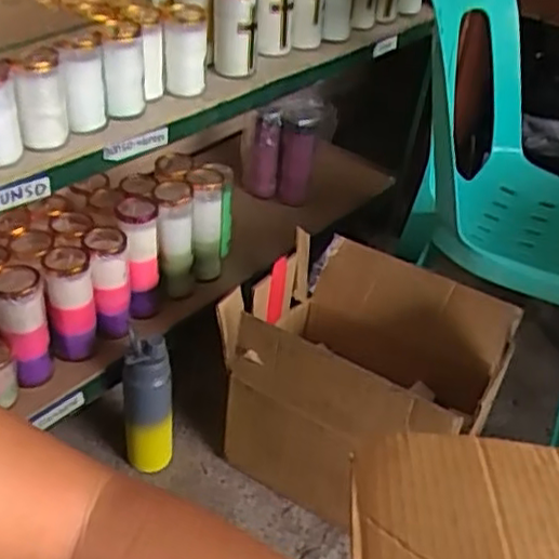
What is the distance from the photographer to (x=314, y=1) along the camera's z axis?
1.334 m

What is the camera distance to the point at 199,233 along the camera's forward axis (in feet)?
4.476

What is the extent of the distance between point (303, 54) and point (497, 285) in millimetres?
561

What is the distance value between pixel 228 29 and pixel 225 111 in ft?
0.534

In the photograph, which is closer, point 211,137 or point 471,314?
point 471,314

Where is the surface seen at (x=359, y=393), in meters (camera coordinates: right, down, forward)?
(0.115, 0.164, 1.022)

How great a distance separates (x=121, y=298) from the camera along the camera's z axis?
1.242m

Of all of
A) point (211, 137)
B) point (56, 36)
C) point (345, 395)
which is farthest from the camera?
point (211, 137)

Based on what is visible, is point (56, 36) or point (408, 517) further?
point (56, 36)

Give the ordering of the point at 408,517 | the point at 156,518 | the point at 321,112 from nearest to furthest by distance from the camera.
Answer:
the point at 156,518 < the point at 408,517 < the point at 321,112

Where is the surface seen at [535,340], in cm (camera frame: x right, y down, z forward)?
(55.5, 13.1, 154.1)

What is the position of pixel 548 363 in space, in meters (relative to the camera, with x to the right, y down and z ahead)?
(0.575, 0.180, 1.517)

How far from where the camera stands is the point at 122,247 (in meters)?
1.182

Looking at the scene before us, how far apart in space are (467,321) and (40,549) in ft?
3.439

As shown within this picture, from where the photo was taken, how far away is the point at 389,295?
1345 millimetres

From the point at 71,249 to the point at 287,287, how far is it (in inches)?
14.41

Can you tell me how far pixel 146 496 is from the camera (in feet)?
1.132

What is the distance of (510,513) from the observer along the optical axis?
41.1 cm

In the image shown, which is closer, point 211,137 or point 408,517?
point 408,517

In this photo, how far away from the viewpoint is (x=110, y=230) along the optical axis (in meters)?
1.211

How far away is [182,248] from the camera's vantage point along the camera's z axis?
1310 millimetres

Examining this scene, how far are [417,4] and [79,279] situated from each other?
3.167 feet

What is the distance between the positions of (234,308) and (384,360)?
1.282 feet
